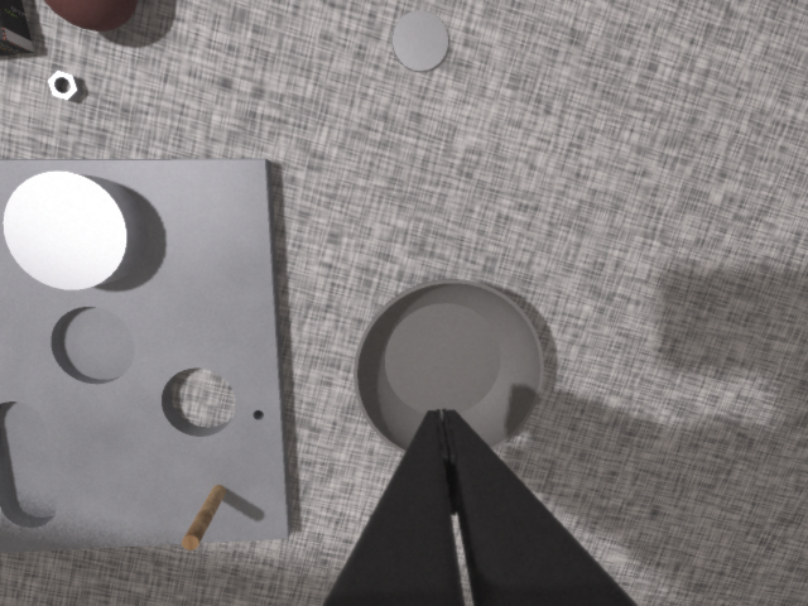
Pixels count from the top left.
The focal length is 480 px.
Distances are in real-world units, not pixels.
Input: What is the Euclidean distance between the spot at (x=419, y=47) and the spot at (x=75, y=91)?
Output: 140 millimetres
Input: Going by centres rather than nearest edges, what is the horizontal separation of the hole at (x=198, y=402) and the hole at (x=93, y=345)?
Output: 50 millimetres
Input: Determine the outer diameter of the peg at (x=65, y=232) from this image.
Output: 44 millimetres
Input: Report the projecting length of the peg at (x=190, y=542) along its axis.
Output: 36 millimetres
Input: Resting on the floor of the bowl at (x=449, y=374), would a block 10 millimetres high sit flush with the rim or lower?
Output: yes
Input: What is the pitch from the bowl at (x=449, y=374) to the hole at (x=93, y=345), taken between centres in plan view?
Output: 152 millimetres
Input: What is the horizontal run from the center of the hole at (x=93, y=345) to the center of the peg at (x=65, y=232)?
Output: 49 millimetres
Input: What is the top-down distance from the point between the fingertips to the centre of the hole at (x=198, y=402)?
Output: 99 millimetres
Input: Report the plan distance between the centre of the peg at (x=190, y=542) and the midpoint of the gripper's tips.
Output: 110 millimetres
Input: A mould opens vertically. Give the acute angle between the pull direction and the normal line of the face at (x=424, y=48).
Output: 0 deg
